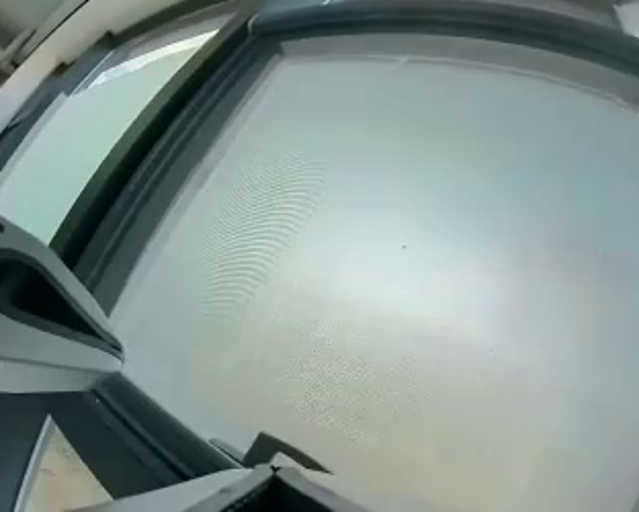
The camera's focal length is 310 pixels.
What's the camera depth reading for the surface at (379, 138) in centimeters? 48.4cm
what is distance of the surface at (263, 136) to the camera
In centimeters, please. 56.2cm
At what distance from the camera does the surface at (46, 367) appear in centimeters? 8.7cm
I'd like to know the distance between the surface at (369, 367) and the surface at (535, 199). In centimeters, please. 30.0cm
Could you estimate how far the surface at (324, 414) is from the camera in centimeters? 30.4cm
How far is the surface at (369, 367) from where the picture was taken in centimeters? 31.9cm
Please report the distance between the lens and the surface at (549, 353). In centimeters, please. 28.0cm
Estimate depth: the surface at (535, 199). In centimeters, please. 37.0cm
